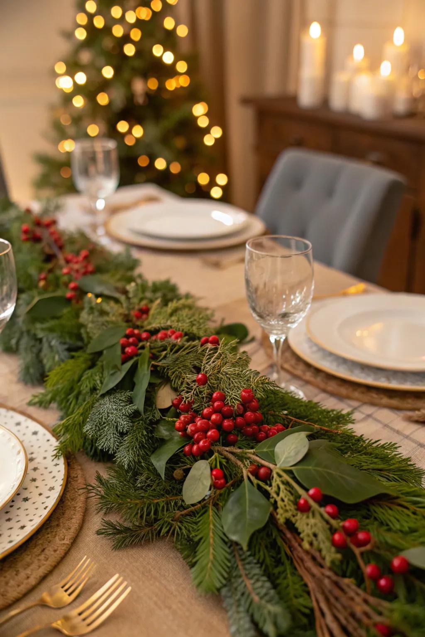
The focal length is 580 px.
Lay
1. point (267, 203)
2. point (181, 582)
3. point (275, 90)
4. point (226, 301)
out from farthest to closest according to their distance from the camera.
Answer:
point (275, 90) → point (267, 203) → point (226, 301) → point (181, 582)

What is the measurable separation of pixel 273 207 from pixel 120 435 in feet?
3.82

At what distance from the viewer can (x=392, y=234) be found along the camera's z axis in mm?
2131

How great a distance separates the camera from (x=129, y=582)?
19.1 inches

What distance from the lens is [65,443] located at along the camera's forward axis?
604 mm

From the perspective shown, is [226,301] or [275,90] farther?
[275,90]

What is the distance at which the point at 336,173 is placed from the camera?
1505 mm

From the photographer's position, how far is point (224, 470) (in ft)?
1.73

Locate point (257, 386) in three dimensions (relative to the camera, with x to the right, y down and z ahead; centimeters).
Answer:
(5, 7, 59)

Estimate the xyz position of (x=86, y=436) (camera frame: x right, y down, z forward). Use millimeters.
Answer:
(-134, 125, 617)

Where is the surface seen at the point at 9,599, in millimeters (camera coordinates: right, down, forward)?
(-160, 222, 458)

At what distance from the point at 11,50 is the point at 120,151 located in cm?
91

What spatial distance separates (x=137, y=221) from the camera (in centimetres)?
138

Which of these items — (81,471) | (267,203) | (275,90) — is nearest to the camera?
(81,471)

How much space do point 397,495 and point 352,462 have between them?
6cm

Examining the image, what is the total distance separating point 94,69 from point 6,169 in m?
0.97

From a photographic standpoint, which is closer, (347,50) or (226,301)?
(226,301)

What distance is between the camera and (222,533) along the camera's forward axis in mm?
473

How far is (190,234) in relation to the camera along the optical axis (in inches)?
50.5

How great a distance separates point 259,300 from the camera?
688mm

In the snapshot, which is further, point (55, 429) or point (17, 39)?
point (17, 39)

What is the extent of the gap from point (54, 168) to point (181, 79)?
79 cm

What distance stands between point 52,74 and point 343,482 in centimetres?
312
